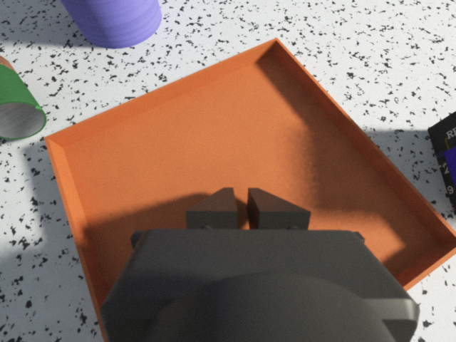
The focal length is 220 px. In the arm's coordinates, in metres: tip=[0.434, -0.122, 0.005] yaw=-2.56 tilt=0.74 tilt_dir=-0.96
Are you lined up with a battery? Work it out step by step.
Battery: at (18, 106)
Spot straight below the gripper: (239, 199)
Error right in the picture: about -0.145 m
Error up in the picture: about 0.057 m
Picture right, in the arm's axes = (cos(yaw), sin(yaw)) = (cos(-2.56), sin(-2.56)) = (-0.836, -0.549)
Picture up, in the arm's axes = (-sin(yaw), cos(yaw)) = (0.549, -0.836)
Move = error right * picture right + error up * picture up = -0.145 * (-0.836, -0.549) + 0.057 * (0.549, -0.836) = (0.153, 0.032) m
Goal = tip + move = (0.434, -0.122) + (0.153, 0.032) = (0.587, -0.090) m
Distance to move = sqrt(0.153^2 + 0.032^2) = 0.156 m
Lined up (within 0.02 m)? 0.156 >= 0.02, so no
